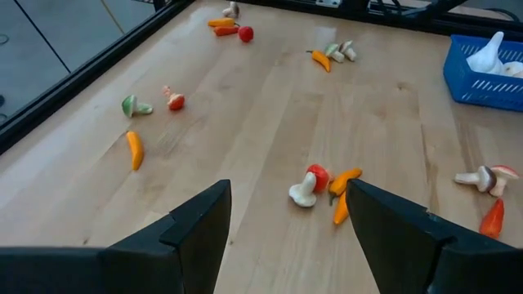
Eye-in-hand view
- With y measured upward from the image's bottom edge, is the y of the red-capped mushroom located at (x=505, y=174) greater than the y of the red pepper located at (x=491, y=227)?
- yes
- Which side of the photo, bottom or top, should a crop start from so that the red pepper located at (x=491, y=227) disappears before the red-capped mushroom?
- bottom
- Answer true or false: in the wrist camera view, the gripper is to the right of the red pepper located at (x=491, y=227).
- false
